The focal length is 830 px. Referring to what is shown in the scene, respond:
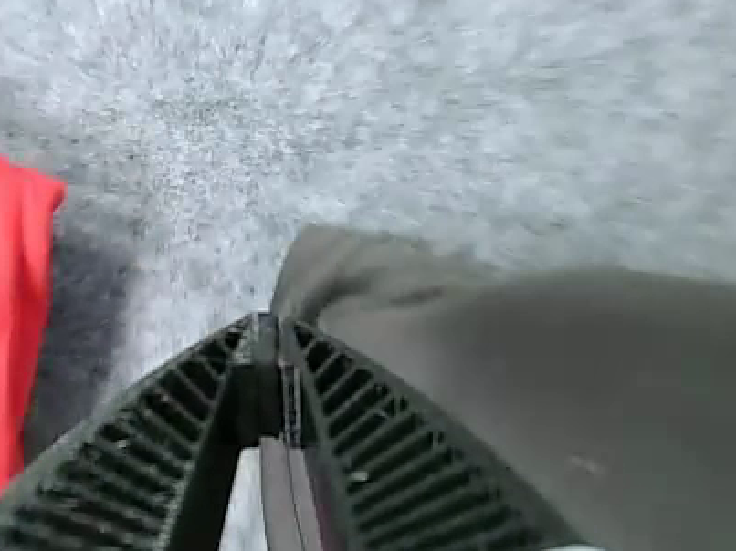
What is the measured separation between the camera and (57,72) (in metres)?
0.23

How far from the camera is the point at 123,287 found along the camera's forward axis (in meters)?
0.23

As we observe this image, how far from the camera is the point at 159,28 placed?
9.07 inches

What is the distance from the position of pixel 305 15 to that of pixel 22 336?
11.5cm

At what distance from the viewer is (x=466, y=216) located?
218mm

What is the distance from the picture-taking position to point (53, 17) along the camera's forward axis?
0.769 ft

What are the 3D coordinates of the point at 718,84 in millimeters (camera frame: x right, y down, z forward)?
(88, -48, 213)

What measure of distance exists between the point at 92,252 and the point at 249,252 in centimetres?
4.6

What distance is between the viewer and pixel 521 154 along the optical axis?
21.8 centimetres

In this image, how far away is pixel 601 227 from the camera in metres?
0.21

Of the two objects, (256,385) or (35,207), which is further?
(35,207)

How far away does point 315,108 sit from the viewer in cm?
22.5

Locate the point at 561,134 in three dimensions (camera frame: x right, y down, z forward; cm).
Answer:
(5.0, -3.7, 21.7)

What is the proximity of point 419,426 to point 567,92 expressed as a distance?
14.0 cm

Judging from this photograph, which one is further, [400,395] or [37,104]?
[37,104]

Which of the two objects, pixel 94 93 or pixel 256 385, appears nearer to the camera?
pixel 256 385

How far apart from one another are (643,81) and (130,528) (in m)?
0.18

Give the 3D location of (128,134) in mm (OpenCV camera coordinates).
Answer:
(-68, -40, 230)

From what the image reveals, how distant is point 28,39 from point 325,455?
0.619ft

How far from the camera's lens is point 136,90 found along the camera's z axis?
23.0 cm

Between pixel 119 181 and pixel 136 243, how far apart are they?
1.8 cm
